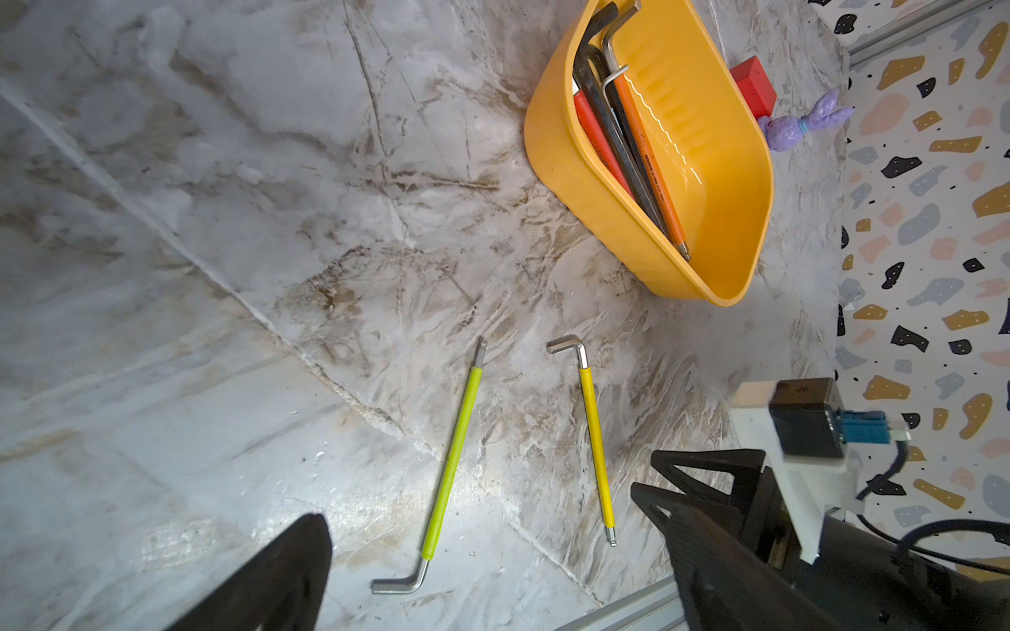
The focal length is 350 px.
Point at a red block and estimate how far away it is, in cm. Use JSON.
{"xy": [755, 88], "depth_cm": 38.4}
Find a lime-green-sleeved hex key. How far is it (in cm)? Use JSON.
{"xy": [384, 586], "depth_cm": 22.2}
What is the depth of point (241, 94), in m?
0.183
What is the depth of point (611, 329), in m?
0.322
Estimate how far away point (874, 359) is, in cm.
60.0
